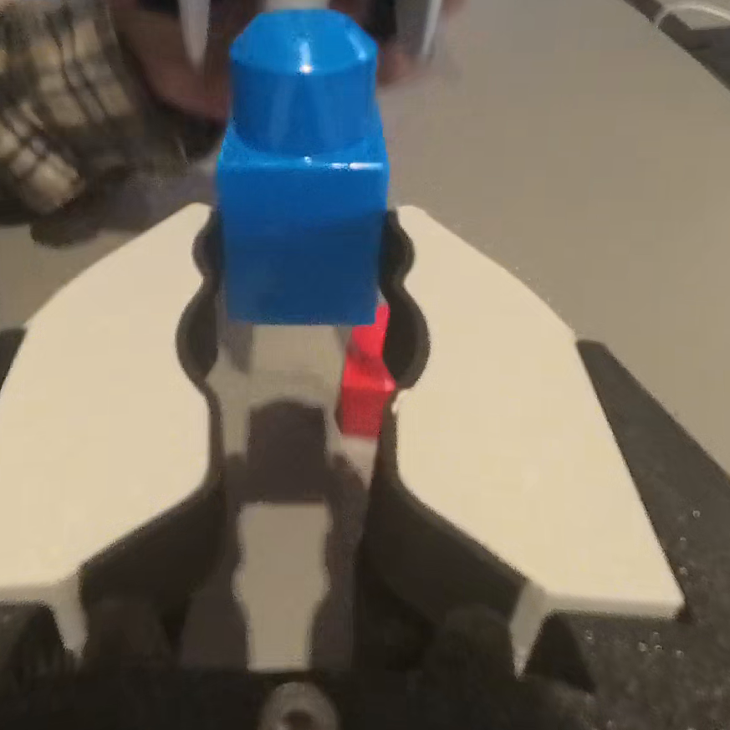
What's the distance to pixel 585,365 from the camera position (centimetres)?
9.3cm.
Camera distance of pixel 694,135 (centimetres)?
44.0cm.
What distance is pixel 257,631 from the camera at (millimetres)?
243mm.
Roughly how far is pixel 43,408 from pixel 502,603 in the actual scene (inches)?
2.2in.
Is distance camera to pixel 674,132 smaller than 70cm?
Yes.
